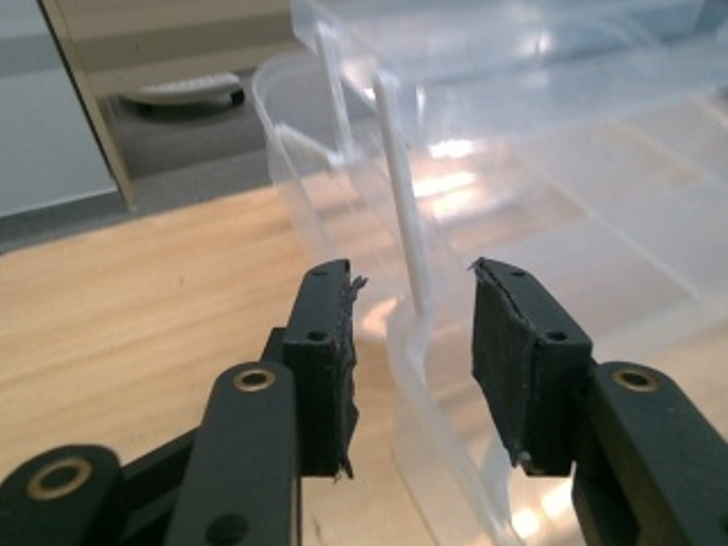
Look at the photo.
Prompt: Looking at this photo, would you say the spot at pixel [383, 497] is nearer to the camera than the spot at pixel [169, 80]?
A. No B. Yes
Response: B. Yes

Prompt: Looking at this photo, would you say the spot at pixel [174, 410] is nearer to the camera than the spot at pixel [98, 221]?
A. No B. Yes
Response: B. Yes

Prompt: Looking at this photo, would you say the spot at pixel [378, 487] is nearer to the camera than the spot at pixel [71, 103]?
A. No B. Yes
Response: B. Yes

